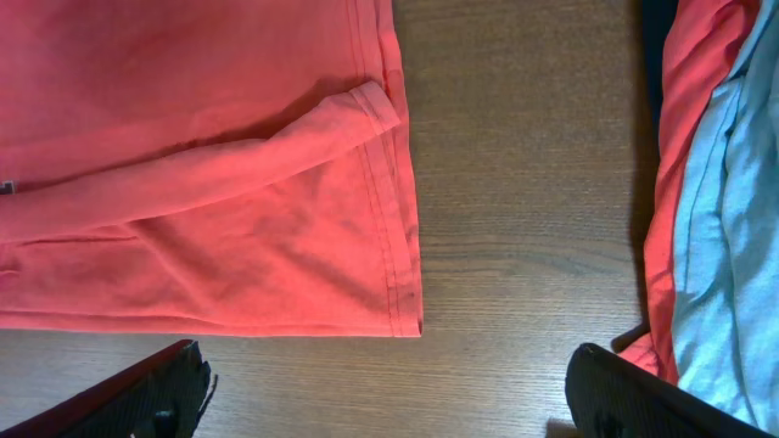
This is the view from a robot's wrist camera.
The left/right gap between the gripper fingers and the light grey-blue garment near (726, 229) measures 188 mm to the right.
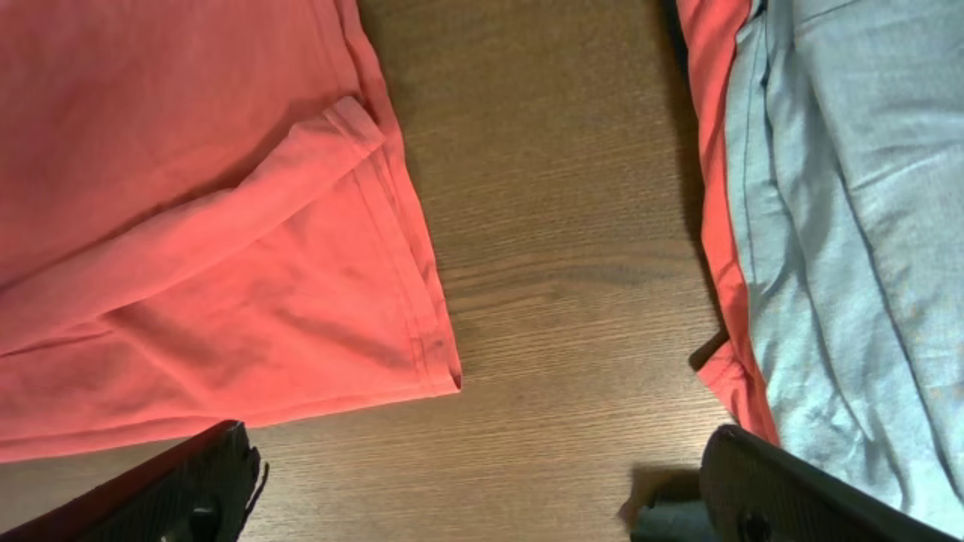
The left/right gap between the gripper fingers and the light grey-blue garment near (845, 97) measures 145 mm to the right.
